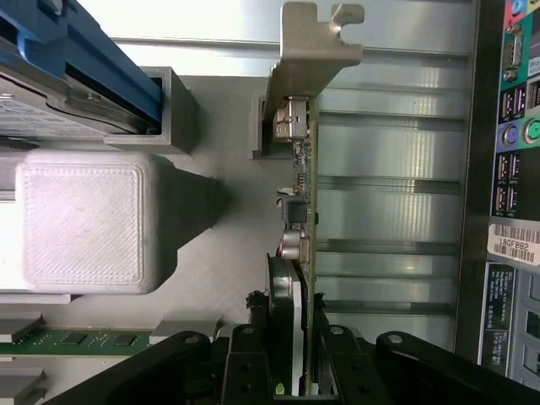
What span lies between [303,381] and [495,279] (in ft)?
0.474

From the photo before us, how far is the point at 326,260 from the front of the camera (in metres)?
0.213

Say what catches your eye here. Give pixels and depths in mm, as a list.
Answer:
- upright gpu [303, 210]: 134 mm

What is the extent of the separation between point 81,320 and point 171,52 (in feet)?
0.574

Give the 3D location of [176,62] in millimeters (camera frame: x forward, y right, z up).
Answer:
(204, -57, 89)

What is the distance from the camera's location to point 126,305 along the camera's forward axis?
205 millimetres

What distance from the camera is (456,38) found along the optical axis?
0.204m

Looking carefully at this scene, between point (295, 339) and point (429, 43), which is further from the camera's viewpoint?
point (429, 43)

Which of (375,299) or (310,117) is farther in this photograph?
(375,299)

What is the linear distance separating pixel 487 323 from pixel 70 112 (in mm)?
242

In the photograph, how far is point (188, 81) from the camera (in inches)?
7.88

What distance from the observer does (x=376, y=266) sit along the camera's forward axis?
0.703ft

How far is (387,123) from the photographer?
0.684ft

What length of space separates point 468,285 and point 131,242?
0.203 metres

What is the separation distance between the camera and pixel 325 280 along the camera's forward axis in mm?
214

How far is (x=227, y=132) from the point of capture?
0.202 m

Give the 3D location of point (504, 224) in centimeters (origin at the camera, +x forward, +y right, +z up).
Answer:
(18.3, 13.1, -1.0)

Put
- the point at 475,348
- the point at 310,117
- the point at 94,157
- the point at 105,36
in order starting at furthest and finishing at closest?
the point at 475,348, the point at 310,117, the point at 105,36, the point at 94,157
